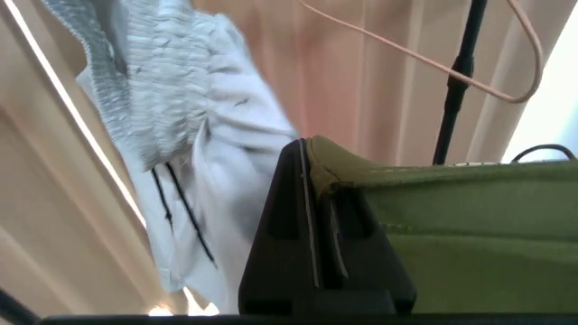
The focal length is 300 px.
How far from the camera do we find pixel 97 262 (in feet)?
2.495

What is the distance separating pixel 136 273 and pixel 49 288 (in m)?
0.200

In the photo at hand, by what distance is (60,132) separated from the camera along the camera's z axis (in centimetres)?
57.7

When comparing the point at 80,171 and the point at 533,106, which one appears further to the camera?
the point at 533,106

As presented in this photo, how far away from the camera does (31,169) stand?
0.581 meters

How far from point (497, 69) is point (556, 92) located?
0.366m

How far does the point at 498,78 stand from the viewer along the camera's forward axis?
90.9 centimetres

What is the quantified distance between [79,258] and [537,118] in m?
1.571

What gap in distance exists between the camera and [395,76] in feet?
2.524

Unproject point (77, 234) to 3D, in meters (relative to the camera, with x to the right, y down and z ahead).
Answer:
(-0.501, 0.171, 0.696)

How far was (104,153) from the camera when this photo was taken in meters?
0.623

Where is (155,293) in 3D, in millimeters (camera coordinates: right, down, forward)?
(-410, 411, 914)

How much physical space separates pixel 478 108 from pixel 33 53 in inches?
45.24

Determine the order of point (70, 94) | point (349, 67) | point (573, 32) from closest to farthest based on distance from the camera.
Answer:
point (70, 94) < point (349, 67) < point (573, 32)

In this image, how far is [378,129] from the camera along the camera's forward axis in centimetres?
84.9

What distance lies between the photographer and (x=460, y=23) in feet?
2.468

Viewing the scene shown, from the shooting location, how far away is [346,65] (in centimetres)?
70.7

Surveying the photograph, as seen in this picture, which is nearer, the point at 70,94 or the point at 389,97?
the point at 70,94

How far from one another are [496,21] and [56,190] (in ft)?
3.847

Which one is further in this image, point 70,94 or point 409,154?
point 409,154

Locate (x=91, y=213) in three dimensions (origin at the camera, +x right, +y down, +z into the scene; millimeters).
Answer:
(-462, 120, 690)

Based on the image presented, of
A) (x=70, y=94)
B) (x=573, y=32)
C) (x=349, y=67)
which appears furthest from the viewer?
(x=573, y=32)

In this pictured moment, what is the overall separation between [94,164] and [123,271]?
13.71 inches
